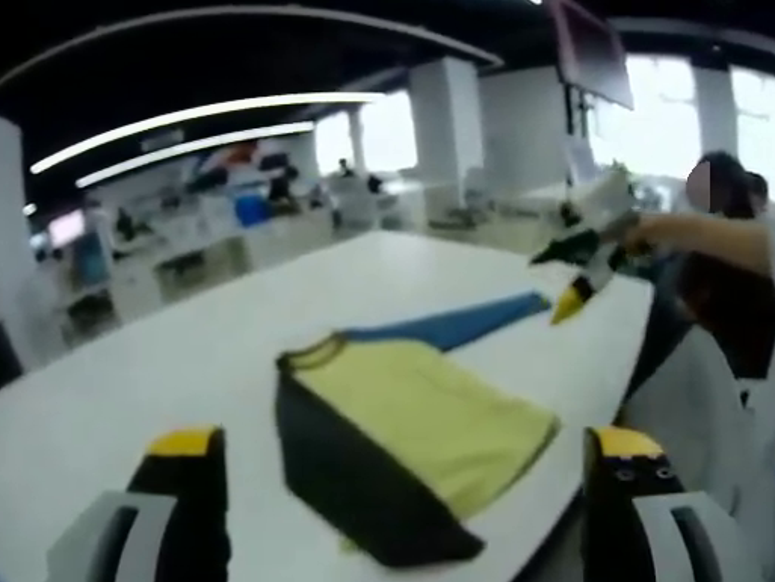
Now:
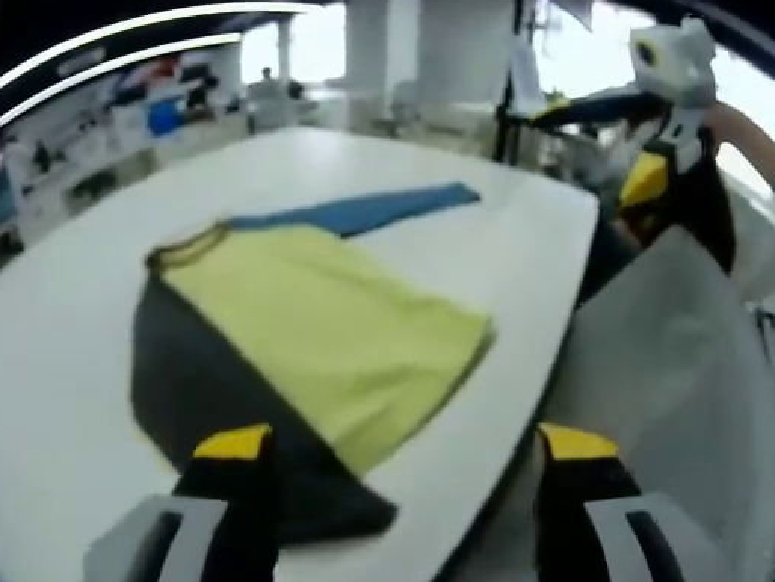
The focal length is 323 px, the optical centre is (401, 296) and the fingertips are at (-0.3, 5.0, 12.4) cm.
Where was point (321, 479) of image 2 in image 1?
[431, 522]
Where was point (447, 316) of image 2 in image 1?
[523, 416]
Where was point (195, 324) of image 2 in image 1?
[329, 417]
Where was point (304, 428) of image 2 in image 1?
[424, 490]
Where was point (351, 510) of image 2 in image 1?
[453, 541]
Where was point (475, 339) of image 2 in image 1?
[542, 432]
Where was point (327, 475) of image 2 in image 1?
[436, 520]
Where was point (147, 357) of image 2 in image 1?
[294, 441]
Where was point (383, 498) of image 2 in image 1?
[475, 536]
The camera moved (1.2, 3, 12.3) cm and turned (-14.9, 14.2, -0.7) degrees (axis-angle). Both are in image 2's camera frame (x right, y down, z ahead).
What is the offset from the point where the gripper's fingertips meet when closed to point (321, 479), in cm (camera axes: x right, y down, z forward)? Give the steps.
Same point in image 1: (431, 522)
Lens distortion: too large to triangulate
Depth by eye ~ 17.4 cm
Right of the camera ~ -5.1 cm
Down from the camera ~ 11.5 cm
Offset = (right, down, depth) - fingertips = (-5.1, 11.5, 17.4) - (-0.3, 5.0, 12.4) = (-4.8, 6.5, 5.0) cm
Between the fingers? no
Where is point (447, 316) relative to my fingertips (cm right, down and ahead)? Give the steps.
Same point in image 1: (523, 416)
Lens distortion: too large to triangulate
Depth by eye ~ 30.6 cm
Right of the camera = (x - centre x) * depth / focal length = (447 - 401) * 30.6 / 323 = 4.4 cm
Down from the camera = (y - centre y) * depth / focal length = (316 - 296) * 30.6 / 323 = 1.9 cm
Offset = (right, down, depth) - fingertips = (4.4, 1.9, 30.6) - (-0.3, 5.0, 12.4) = (4.7, -3.1, 18.2) cm
Between the fingers? no
